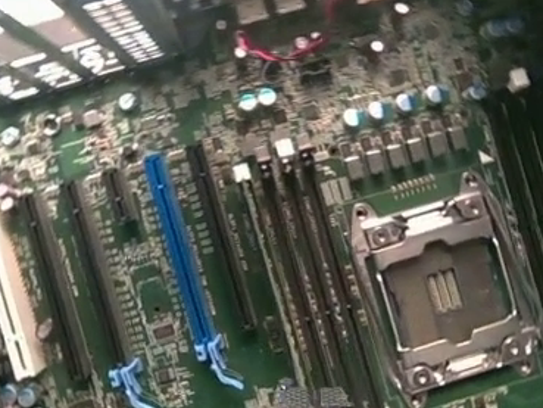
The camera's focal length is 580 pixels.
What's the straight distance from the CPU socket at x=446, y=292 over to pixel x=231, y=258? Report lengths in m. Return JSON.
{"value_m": 0.106}
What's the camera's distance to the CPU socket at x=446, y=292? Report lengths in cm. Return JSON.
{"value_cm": 28.2}
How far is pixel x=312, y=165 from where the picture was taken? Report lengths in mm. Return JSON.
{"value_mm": 277}
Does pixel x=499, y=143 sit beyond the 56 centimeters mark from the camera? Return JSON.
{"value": false}
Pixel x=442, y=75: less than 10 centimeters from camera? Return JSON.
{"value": false}
